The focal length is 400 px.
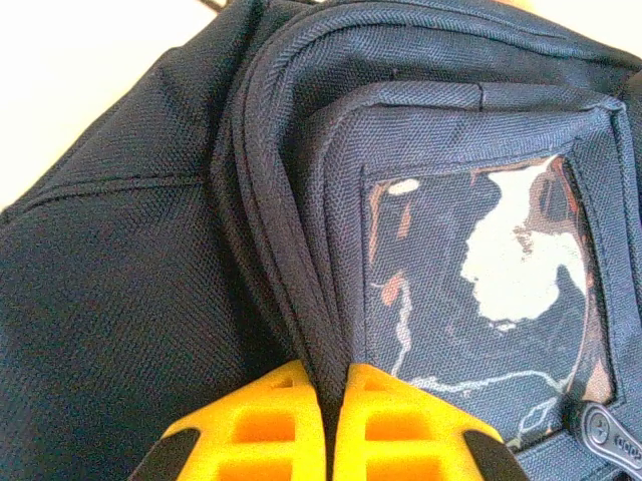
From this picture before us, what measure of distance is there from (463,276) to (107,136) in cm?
10.3

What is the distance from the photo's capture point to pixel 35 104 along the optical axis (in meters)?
0.096

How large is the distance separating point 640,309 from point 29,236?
0.659 feet

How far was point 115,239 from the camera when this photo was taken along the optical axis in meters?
0.091

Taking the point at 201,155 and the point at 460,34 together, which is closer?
the point at 201,155

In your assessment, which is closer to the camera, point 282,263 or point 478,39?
point 282,263

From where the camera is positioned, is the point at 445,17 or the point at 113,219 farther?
the point at 445,17

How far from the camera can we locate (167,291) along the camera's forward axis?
0.092m

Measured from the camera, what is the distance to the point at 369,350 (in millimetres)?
105

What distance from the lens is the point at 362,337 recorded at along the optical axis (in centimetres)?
10.1

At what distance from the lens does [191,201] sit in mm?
95

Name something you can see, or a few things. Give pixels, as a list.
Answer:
- clear pocket [482,302]

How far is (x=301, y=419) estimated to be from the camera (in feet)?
0.223

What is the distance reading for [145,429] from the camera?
0.294ft

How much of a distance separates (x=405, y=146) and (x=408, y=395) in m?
0.062

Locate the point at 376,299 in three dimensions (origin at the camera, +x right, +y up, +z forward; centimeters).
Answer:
(1.5, -1.5, 10.6)

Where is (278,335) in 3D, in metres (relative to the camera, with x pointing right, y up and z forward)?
(-0.010, -0.022, 0.095)
